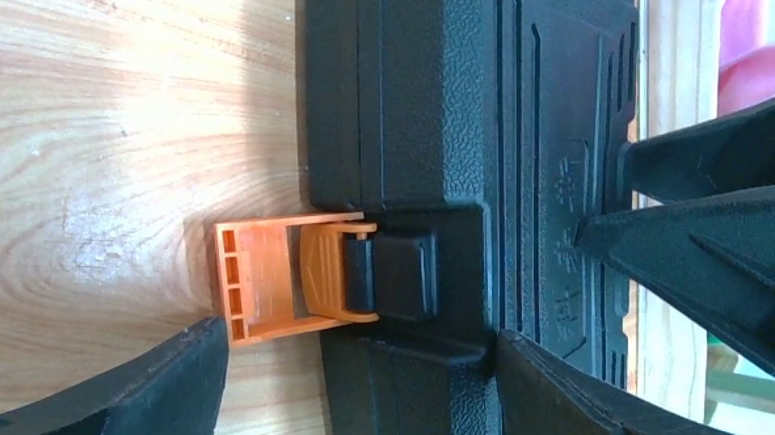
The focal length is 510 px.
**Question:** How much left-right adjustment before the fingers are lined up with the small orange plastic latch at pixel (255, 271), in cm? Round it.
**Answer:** Left 3 centimeters

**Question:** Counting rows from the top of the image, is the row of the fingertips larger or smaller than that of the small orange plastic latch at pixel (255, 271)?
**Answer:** Larger

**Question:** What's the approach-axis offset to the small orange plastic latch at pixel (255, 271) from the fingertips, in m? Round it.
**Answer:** 0.02 meters

